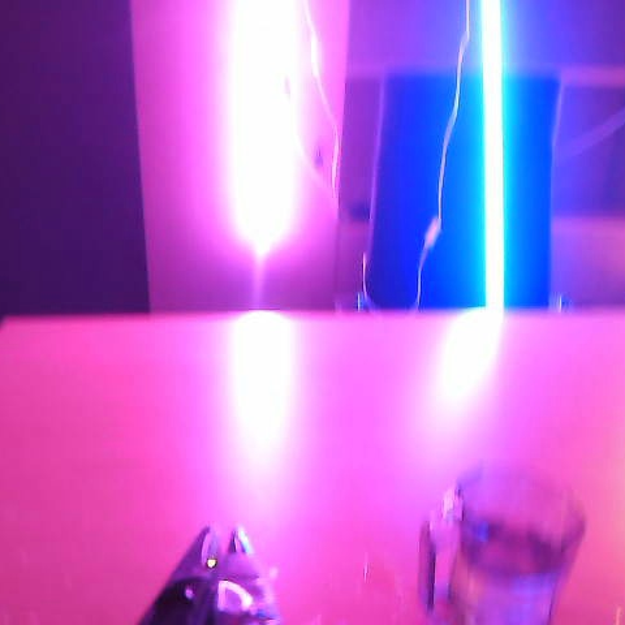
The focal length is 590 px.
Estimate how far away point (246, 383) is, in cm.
76.6
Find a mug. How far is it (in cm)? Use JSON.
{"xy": [501, 539], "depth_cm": 39.0}
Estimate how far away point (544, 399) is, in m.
0.733
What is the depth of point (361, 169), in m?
1.814
